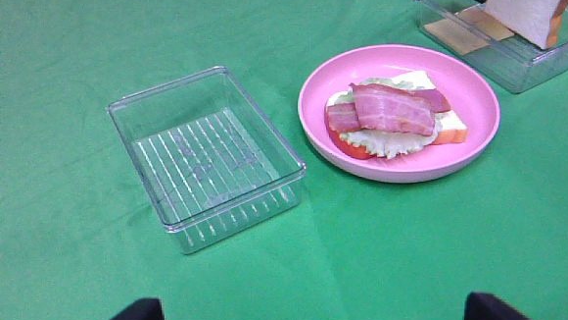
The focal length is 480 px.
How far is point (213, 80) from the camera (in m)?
0.536
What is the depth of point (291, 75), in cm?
60.4
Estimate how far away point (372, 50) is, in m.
0.579
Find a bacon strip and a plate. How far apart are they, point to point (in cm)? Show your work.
Bacon strip: at (386, 108), depth ≈ 47.0 cm
Plate: at (468, 93), depth ≈ 54.2 cm
Difference in the image plane ≈ 10.7 cm
Depth difference = 54.2 − 47.0 = 7.2 cm
Distance = √(difference in the image plane² + depth difference²) = √(10.7² + 7.2²) = 12.9 cm
